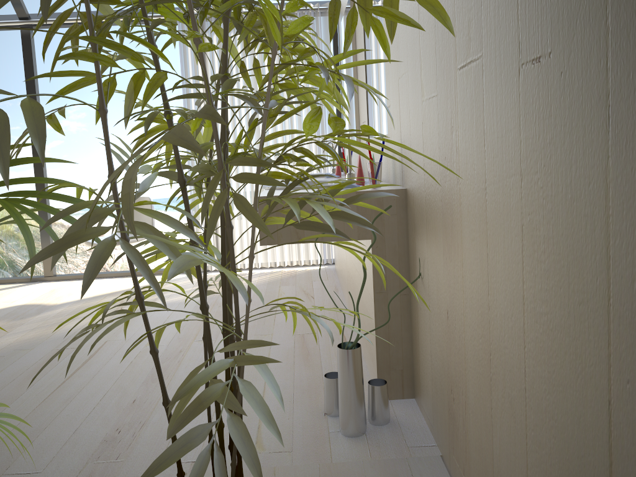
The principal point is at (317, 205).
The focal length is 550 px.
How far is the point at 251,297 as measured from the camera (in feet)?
12.0

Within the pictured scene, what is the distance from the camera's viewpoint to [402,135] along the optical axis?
198 centimetres

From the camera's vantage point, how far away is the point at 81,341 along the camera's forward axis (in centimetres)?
290

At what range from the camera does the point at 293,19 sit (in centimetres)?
433

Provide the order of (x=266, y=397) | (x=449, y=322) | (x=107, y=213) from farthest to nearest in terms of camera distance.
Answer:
(x=266, y=397), (x=449, y=322), (x=107, y=213)

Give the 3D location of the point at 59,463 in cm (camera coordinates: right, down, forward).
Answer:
(-80, 80, 170)

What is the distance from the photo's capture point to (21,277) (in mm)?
4573

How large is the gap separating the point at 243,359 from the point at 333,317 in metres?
2.44

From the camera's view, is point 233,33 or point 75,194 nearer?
point 233,33

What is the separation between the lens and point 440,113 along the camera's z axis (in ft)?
4.74

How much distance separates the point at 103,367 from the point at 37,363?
0.37 metres

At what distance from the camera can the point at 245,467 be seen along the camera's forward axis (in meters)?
1.62

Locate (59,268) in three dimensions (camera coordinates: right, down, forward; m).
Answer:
(-6.47, 1.56, 13.74)

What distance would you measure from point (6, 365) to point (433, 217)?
2.19 metres

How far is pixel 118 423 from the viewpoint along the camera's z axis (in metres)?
1.95

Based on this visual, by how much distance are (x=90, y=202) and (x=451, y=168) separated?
3.03ft

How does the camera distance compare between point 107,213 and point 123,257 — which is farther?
point 123,257

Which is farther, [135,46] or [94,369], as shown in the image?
[135,46]

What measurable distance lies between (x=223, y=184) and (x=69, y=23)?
4.27 m

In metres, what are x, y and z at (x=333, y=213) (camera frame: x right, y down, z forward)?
(0.02, 0.01, 0.82)

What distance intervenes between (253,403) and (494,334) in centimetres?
63

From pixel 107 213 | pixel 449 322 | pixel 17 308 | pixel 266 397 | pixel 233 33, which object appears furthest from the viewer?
pixel 233 33

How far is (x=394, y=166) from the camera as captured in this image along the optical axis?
219cm
